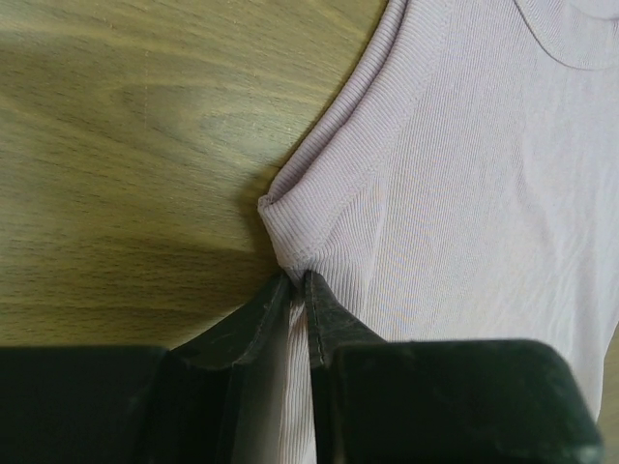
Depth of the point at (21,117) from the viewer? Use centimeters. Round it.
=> 10 cm
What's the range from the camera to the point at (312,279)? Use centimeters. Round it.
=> 13 cm
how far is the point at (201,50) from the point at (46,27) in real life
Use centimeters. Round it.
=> 4 cm
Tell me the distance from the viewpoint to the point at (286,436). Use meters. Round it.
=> 0.17 m
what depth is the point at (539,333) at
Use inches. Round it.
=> 11 in
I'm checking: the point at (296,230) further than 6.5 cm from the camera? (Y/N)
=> Y
